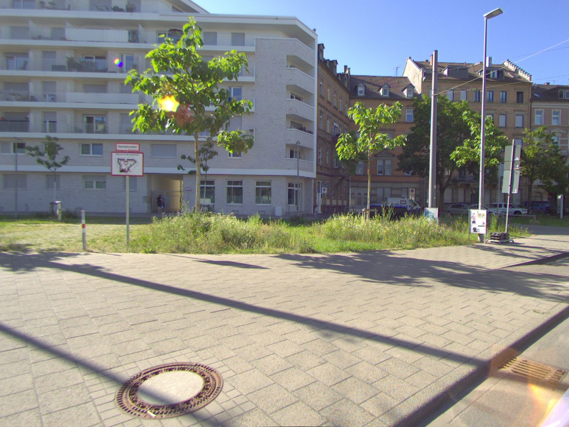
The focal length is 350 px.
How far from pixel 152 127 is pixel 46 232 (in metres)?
5.67

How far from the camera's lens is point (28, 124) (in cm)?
3386

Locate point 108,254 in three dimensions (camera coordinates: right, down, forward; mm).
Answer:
(-3968, 883, 8177)

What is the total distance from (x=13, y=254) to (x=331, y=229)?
9.33 m

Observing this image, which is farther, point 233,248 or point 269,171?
point 269,171

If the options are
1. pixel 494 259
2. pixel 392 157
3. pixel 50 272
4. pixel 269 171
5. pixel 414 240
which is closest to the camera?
pixel 50 272

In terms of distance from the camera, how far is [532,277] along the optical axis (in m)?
6.93

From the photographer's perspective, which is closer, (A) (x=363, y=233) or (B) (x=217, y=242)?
(B) (x=217, y=242)

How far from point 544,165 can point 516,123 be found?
689 inches

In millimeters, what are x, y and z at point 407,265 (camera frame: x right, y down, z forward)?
(2756, 1108, 7777)

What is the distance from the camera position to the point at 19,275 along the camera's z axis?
241 inches

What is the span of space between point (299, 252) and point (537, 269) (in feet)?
18.6

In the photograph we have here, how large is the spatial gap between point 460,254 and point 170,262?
7699mm

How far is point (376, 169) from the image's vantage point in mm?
49138

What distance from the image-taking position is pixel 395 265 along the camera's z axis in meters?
7.69

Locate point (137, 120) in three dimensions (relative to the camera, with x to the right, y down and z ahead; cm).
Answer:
(-420, -255, 1028)

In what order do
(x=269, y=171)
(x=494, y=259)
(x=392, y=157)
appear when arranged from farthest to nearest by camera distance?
(x=392, y=157)
(x=269, y=171)
(x=494, y=259)

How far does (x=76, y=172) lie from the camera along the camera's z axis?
1380 inches

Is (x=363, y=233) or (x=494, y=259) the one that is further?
(x=363, y=233)

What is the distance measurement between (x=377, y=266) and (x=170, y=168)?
98.8 ft

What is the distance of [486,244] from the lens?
12.1 metres

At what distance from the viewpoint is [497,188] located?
1935 inches

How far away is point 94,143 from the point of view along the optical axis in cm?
3476
